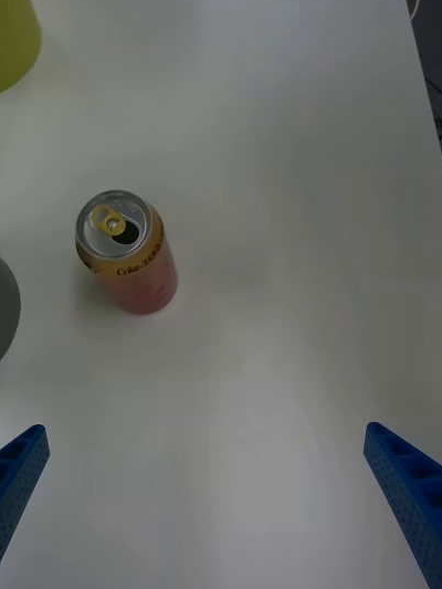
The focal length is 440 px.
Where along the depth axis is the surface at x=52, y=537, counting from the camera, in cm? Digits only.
35.6

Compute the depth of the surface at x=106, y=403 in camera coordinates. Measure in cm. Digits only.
39.0

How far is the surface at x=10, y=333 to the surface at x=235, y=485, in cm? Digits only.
25.1

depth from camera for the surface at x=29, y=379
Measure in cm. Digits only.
39.7

